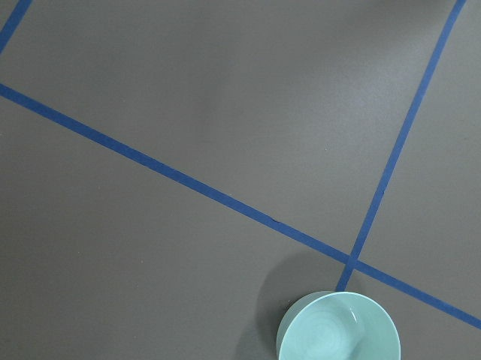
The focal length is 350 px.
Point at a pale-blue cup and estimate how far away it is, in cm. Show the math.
Position in the image: (328, 325)
Edge pixels: (279, 325), (394, 325)
Size in pixels = 394 − 279 = 115 px
Physical size ≈ 10.6 cm
Distance from the camera = focal length × physical size / size in pixels = 350 × 10.6 / 115 = 32.3 cm
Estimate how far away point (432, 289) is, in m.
0.38
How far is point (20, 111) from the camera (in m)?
0.32
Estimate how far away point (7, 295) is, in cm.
31.0
